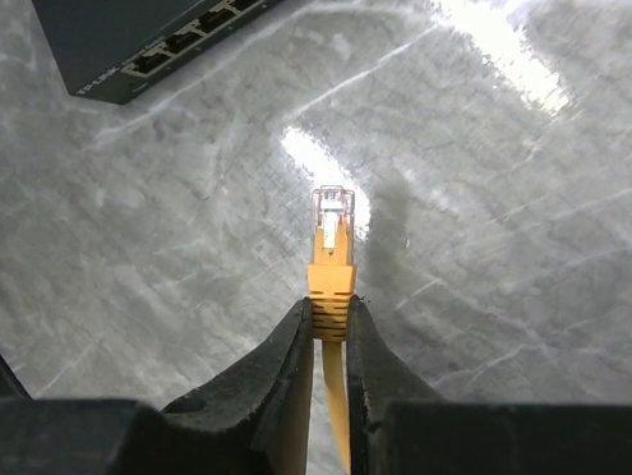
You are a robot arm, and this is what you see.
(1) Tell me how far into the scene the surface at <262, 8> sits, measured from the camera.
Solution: 171 mm
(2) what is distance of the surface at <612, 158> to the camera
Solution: 138 mm
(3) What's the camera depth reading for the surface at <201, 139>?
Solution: 192 mm
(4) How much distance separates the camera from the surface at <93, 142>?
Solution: 212 mm
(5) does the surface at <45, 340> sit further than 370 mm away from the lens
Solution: No
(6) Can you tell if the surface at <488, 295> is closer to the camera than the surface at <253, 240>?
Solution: Yes
